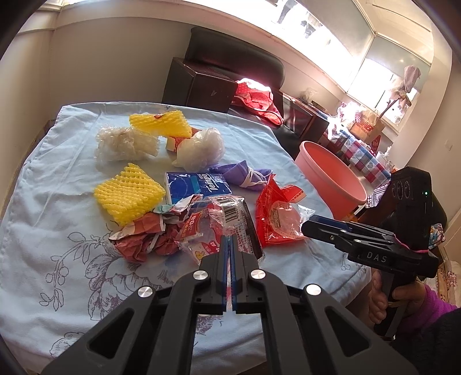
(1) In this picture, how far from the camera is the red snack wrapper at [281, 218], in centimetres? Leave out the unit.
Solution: 22.8
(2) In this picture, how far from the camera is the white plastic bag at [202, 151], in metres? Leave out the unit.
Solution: 0.217
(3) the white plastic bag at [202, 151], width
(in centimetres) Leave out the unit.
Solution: 4.5
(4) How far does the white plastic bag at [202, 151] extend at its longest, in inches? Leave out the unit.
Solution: 3.1
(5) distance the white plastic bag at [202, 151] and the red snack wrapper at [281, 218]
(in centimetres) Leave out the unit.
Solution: 13.4
